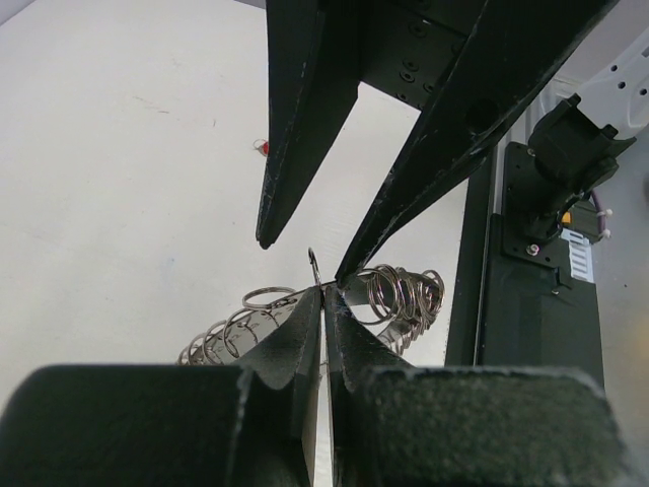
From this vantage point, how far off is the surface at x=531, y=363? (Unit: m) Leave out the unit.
0.409
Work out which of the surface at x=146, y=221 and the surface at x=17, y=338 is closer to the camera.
surface at x=17, y=338
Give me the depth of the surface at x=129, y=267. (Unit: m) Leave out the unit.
0.408
